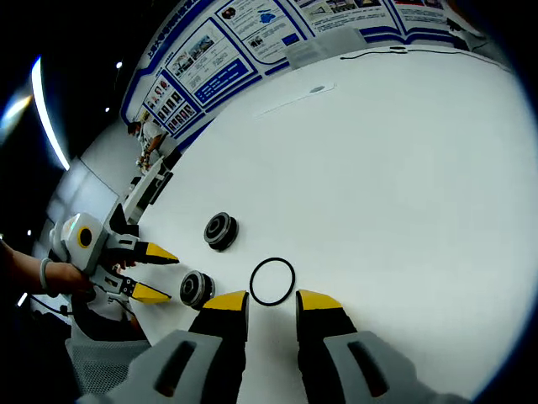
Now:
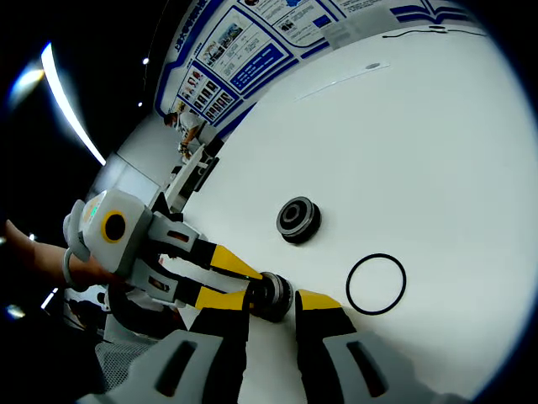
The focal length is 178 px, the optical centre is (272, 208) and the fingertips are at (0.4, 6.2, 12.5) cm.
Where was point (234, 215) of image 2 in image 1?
[178, 226]
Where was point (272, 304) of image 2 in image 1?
[194, 298]
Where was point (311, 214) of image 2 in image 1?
[227, 225]
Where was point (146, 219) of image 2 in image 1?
[104, 235]
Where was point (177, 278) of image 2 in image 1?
[122, 277]
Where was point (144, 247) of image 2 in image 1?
[102, 255]
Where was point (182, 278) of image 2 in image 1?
[125, 277]
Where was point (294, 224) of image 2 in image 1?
[215, 234]
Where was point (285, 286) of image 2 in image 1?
[207, 283]
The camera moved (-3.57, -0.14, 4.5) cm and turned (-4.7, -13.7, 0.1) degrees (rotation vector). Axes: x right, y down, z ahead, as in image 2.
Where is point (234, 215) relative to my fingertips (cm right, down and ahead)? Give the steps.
Same point in image 1: (178, 226)
Lens distortion: small
Without the rotation = (178, 226) rotated by (4.7, 13.7, -0.1) degrees = (227, 210)
Shift in x = 227 − 234 = -7 px, too small to triangulate
Estimated depth ≈ 29.2 cm
Right of the camera ≈ -6.4 cm
Down from the camera ≈ 1.0 cm
From the fingertips = (right, down, depth) − fingertips = (-6.4, 1.0, 29.2) − (0.4, 6.2, 12.5) = (-6.8, -5.2, 16.7) cm
Is that point where the fingertips would close? no
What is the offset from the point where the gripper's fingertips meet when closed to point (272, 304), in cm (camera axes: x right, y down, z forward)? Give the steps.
Same point in image 1: (194, 298)
Lens distortion: too large to triangulate
Estimated depth ≈ 12.3 cm
Right of the camera ≈ 0.0 cm
Down from the camera ≈ 7.3 cm
From the fingertips = (right, down, depth) − fingertips = (0.0, 7.3, 12.3) − (0.4, 6.2, 12.5) = (-0.4, 1.1, -0.2) cm
Is that point where the fingertips would close? maybe
